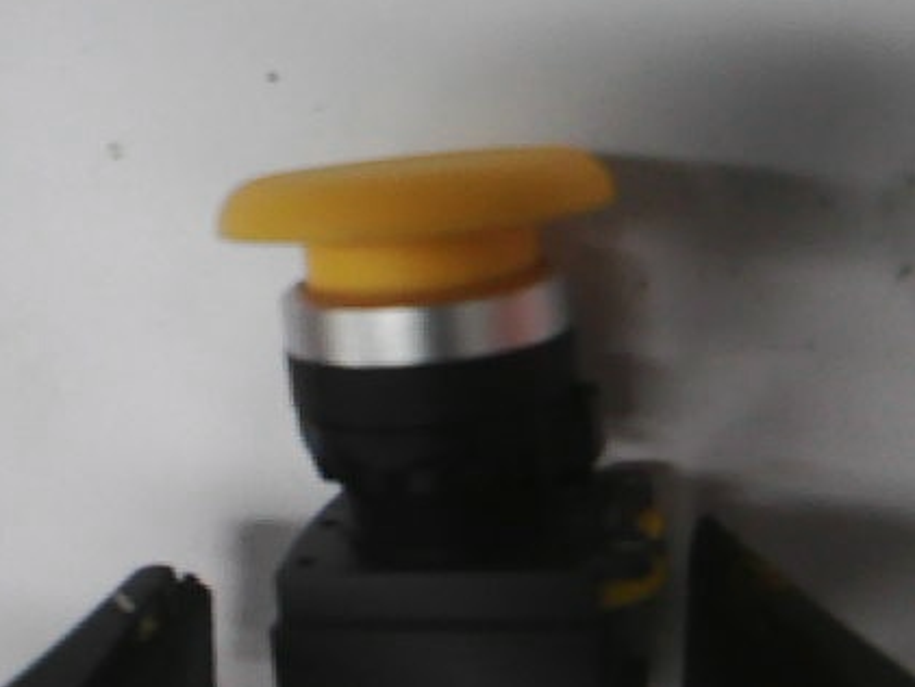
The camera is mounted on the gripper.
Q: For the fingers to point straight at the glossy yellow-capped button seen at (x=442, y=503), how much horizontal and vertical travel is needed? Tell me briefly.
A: Just 0.0 in left and 0.9 in up.
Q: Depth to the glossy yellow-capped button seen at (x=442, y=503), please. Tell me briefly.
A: Roughly 3.9 in.
